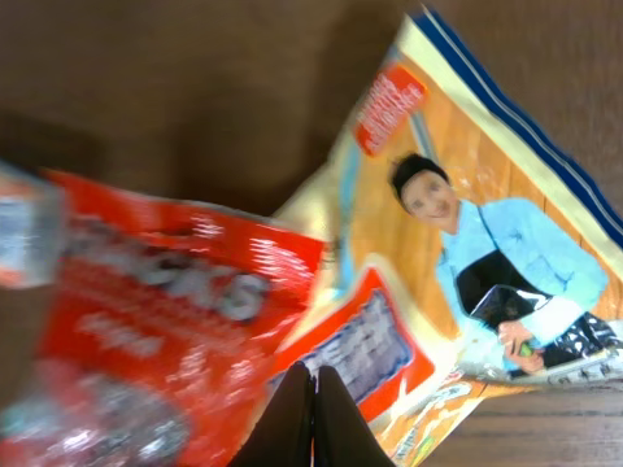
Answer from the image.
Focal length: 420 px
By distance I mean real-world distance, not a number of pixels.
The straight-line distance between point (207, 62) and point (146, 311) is 4.7 inches.
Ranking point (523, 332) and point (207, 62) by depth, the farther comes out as point (207, 62).
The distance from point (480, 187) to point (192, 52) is 5.9 inches.
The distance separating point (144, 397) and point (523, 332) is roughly 5.2 inches.
